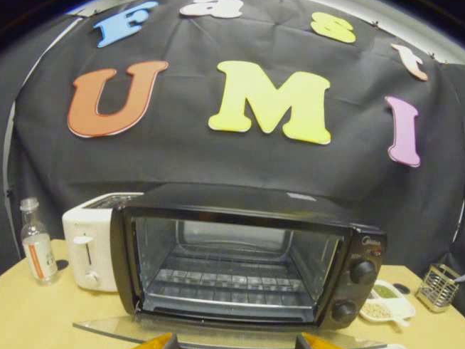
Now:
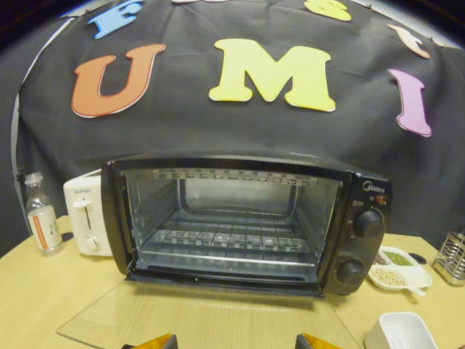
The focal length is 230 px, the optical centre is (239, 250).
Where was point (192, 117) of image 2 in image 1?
[189, 145]
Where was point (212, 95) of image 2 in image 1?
[211, 123]
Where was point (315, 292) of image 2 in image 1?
[311, 328]
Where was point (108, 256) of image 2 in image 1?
[109, 291]
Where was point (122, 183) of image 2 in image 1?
[132, 229]
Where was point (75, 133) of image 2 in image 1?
[70, 153]
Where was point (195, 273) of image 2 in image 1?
[200, 314]
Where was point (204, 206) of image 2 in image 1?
[202, 242]
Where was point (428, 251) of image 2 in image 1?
[411, 281]
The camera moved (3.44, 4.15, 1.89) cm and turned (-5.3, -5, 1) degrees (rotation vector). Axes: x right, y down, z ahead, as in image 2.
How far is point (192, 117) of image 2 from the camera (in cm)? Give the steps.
In image 1: (189, 145)
Lens distortion: too large to triangulate
Estimated depth ≈ 50.0 cm
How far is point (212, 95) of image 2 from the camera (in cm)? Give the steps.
In image 1: (211, 123)
Lens distortion: too large to triangulate
Estimated depth ≈ 47.3 cm
